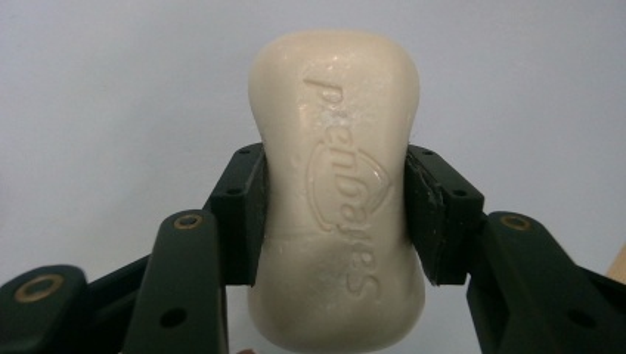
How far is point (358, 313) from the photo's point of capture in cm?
7.5

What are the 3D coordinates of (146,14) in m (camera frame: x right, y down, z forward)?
(-0.093, -0.091, 0.177)

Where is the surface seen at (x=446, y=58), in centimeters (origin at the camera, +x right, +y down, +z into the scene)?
(8.0, -7.1, 19.1)

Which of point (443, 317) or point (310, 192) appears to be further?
point (443, 317)

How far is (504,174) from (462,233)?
0.130 metres

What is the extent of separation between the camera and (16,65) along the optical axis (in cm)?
16.3

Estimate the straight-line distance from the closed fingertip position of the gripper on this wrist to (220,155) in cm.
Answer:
7.8

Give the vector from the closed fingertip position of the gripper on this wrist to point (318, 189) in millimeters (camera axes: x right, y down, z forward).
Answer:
(-4, 8, -31)

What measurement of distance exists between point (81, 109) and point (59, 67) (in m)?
0.027

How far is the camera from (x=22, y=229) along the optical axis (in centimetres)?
14.8

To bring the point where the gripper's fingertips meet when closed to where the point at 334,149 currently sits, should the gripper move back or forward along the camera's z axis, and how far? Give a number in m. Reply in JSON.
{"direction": "back", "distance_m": 0.032}

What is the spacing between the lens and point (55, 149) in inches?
6.18

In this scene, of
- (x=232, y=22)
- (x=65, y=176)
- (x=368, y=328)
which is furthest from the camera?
(x=232, y=22)

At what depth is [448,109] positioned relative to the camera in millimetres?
184

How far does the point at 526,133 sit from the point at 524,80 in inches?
1.36

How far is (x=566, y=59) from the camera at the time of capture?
0.200m

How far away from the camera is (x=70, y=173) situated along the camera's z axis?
15.5cm

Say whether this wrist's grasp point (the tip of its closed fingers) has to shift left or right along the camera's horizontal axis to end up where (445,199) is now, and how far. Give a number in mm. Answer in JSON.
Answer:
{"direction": "right", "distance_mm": 25}

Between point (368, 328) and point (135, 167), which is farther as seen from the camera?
point (135, 167)

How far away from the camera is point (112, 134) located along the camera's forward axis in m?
0.161

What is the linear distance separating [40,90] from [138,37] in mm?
55

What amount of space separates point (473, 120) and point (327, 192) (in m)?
0.145

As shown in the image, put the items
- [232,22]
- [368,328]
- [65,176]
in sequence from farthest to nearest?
[232,22] → [65,176] → [368,328]

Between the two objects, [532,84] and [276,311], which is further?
[532,84]

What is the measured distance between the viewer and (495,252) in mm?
64

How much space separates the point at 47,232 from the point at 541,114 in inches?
10.68

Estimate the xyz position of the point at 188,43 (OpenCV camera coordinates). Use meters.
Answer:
(-0.069, -0.074, 0.176)
